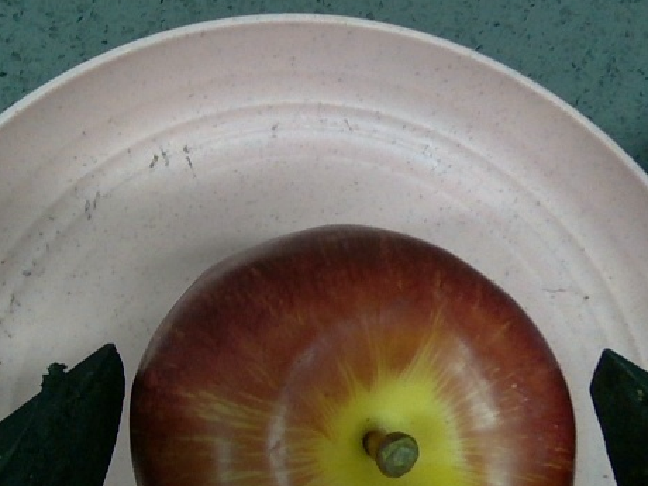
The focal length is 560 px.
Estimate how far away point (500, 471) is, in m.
0.08
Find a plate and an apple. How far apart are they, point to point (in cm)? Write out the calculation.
Plate: pixel (203, 141), depth ≈ 16.3 cm
Apple: pixel (352, 413), depth ≈ 8.0 cm
Gap in the image plane ≈ 6.7 cm
Depth gap = 16.3 - 8.0 = 8.3 cm
Distance = sqrt(gap in the image plane^2 + depth gap^2) = sqrt(6.7^2 + 8.3^2) = 10.7 cm
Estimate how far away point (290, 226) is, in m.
0.17
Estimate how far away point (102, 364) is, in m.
0.09
